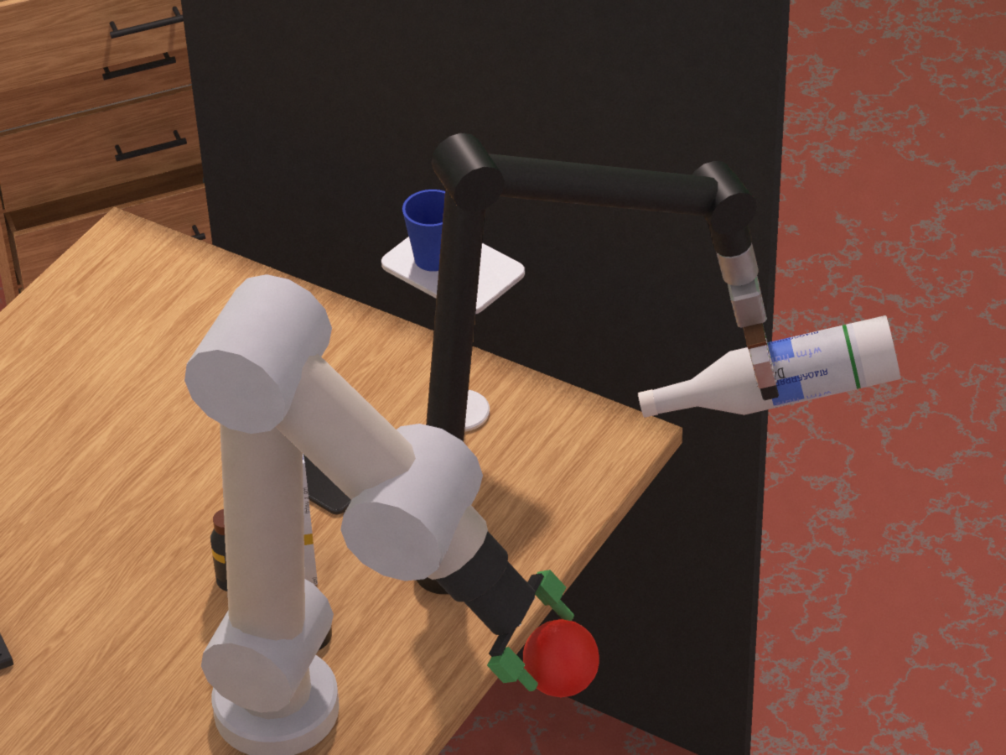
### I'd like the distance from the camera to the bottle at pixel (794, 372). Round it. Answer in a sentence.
Relative to the camera, the bottle at pixel (794, 372) sits at a depth of 3.2 m.

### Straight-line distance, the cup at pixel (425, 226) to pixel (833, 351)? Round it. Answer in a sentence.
The cup at pixel (425, 226) and pixel (833, 351) are 0.5 m apart.

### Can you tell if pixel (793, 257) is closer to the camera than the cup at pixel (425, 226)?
No.

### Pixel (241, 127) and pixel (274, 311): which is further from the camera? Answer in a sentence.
Of pixel (241, 127) and pixel (274, 311), the camera is farther from pixel (241, 127).

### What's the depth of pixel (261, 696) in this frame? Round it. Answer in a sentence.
The distance between the lens and pixel (261, 696) is 3.0 m.

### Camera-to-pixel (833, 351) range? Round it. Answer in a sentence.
The estimated depth of pixel (833, 351) from the camera is 3.2 m.

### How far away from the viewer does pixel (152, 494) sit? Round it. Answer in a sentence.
The scene depth at pixel (152, 494) is 3.3 m.

